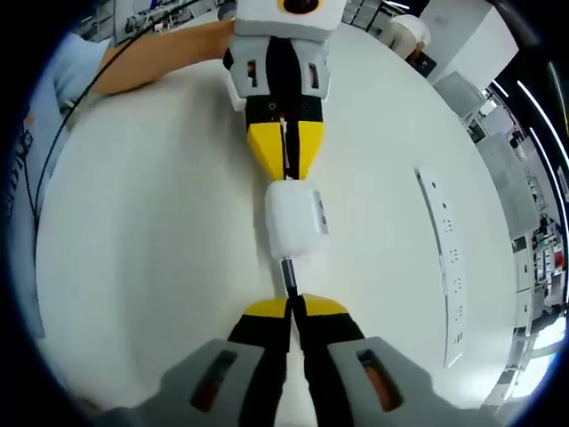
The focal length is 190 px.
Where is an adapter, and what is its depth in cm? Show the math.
Location: (292, 218)
Edges: (289, 180), (301, 254)
Size in the image = sqrt((301 - 289)^2 + (254 - 180)^2) = 75 px
True size ≈ 4.8 cm
Depth = focal length * true size / size in the image = 190 * 4.8 / 75 = 12.2 cm
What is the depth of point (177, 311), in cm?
10.3
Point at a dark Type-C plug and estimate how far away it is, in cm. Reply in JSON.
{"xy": [289, 277], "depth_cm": 11.9}
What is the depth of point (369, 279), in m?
0.148
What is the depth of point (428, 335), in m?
0.138
